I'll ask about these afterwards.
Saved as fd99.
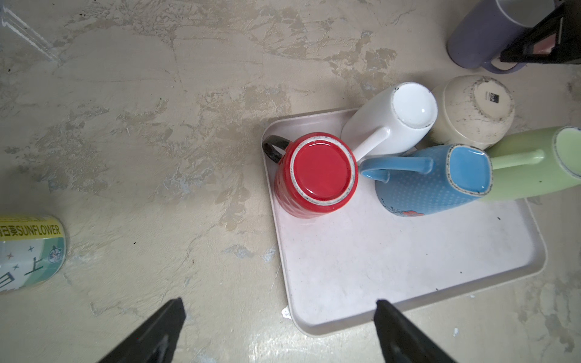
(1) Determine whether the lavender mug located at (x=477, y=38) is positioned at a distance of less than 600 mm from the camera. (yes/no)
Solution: yes
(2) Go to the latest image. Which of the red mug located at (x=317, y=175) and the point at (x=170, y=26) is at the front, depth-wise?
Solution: red mug located at (x=317, y=175)
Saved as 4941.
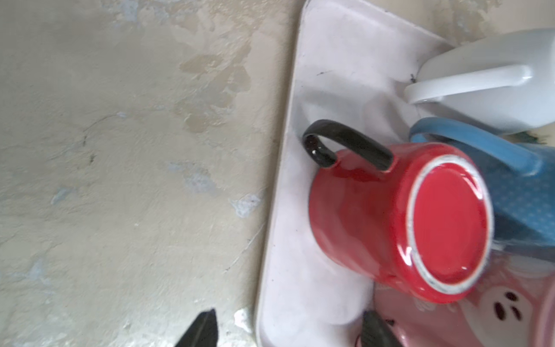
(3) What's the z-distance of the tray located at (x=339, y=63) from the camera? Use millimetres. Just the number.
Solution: 221
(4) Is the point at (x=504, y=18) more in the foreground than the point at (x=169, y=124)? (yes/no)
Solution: no
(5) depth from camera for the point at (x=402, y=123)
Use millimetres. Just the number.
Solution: 247
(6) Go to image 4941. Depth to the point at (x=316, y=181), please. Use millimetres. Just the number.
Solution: 209
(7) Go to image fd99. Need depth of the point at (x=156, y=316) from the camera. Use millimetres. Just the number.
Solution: 77
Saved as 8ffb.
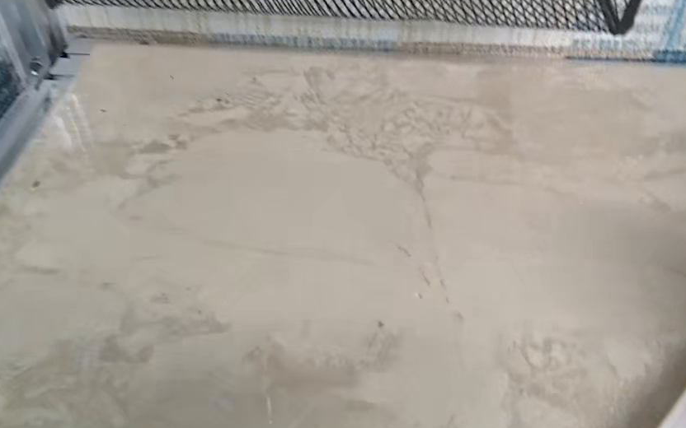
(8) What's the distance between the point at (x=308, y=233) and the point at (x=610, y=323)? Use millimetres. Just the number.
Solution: 141
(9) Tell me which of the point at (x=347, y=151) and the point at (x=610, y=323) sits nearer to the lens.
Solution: point at (x=610, y=323)
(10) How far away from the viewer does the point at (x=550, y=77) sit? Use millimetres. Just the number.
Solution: 353
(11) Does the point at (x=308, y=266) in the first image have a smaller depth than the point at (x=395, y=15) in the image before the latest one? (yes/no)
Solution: no
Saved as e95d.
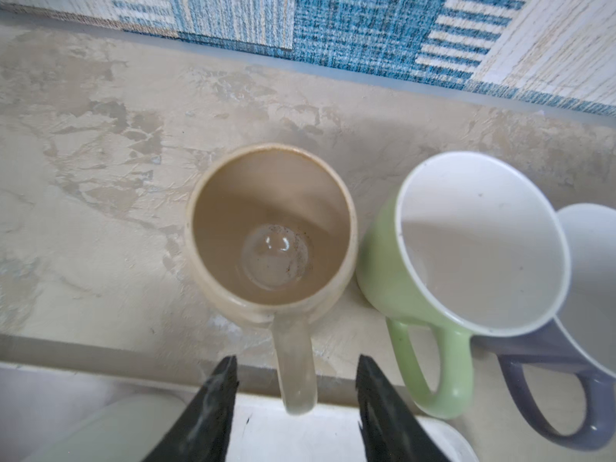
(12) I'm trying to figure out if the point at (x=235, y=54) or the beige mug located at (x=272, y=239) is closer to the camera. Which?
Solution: beige mug located at (x=272, y=239)
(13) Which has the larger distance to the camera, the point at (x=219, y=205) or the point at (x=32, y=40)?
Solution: point at (x=32, y=40)
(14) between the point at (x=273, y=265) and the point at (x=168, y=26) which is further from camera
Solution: point at (x=168, y=26)
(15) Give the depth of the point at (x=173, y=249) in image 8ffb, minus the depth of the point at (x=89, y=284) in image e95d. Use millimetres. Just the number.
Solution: 80
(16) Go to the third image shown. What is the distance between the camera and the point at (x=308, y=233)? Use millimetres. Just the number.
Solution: 279
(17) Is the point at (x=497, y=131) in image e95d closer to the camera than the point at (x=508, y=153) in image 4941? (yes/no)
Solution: no
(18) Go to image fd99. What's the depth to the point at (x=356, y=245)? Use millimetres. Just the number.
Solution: 277
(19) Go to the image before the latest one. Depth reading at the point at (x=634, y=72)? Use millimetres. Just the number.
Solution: 353
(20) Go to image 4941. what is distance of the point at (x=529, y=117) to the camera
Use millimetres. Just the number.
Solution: 189
